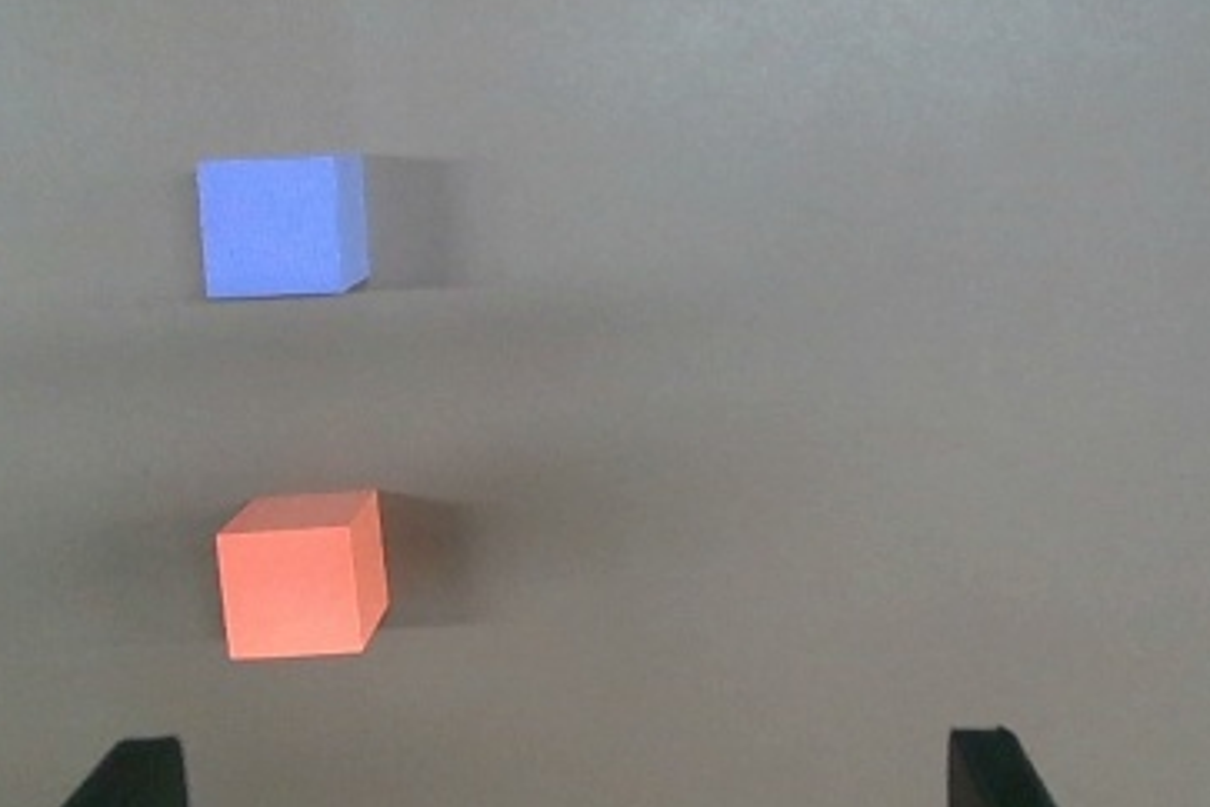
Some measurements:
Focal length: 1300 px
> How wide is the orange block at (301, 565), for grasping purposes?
2.9 in.
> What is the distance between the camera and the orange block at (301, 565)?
23.1 in.
